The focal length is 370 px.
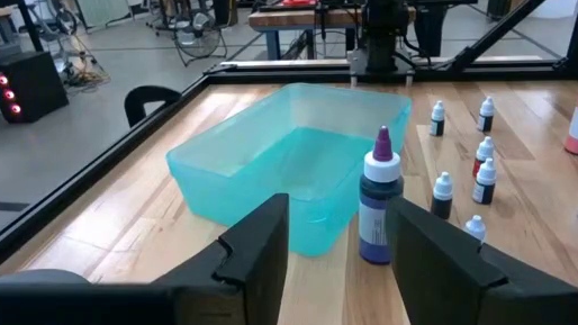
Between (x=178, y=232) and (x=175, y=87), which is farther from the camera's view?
(x=175, y=87)

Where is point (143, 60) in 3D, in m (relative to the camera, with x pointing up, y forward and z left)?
(1.301, 4.680, 1.842)

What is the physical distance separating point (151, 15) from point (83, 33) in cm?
115.4

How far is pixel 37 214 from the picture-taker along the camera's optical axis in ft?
1.313

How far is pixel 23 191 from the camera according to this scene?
2.229 meters

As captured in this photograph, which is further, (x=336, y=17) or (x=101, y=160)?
(x=336, y=17)

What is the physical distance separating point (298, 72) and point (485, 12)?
4.842 metres

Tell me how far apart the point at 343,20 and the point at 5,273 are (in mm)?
1589

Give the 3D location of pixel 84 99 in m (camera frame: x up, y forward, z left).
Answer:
(0.615, 3.626, 1.981)

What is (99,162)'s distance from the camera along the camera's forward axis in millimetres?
491

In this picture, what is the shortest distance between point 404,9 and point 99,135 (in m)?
2.770

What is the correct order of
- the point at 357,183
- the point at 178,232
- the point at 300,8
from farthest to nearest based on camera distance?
1. the point at 300,8
2. the point at 178,232
3. the point at 357,183

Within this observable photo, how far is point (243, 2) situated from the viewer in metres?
5.950

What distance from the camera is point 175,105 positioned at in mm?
672

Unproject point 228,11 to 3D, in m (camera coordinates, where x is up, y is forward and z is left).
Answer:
(2.307, 5.551, 0.916)

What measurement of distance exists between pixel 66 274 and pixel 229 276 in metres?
0.301

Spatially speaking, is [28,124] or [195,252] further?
[28,124]

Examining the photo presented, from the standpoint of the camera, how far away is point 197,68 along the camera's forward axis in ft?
13.837

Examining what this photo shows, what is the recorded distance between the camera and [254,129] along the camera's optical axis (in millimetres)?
494

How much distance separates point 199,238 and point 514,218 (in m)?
0.307

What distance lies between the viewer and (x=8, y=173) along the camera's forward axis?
2.450m

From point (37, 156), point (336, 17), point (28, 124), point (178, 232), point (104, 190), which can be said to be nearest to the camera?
point (178, 232)

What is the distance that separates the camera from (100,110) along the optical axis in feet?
10.982
